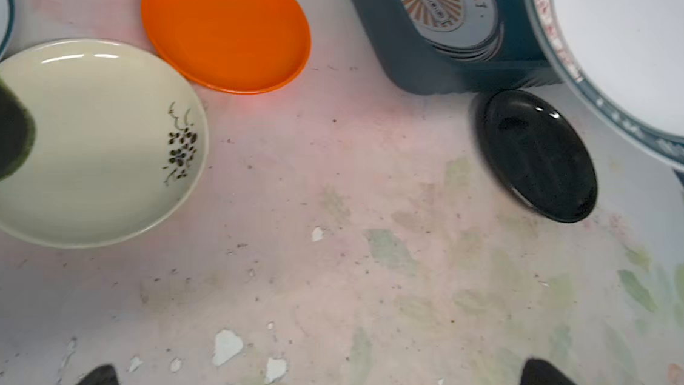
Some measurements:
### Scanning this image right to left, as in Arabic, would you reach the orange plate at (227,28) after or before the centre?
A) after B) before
A)

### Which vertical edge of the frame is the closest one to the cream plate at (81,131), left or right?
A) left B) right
A)

